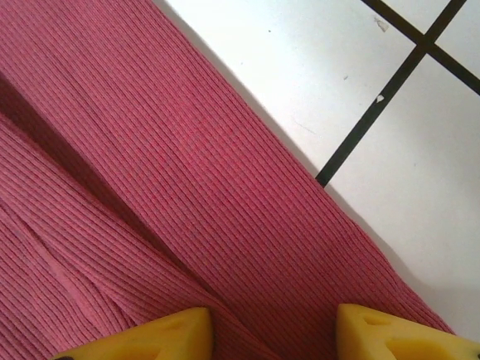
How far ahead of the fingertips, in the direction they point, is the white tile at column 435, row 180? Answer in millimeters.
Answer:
24 mm
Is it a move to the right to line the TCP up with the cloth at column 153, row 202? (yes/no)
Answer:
No
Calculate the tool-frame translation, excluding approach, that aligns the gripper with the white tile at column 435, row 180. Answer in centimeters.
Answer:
Right: 5.0 cm and up: 3.4 cm
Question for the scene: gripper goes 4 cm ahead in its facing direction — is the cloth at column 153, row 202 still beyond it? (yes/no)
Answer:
No
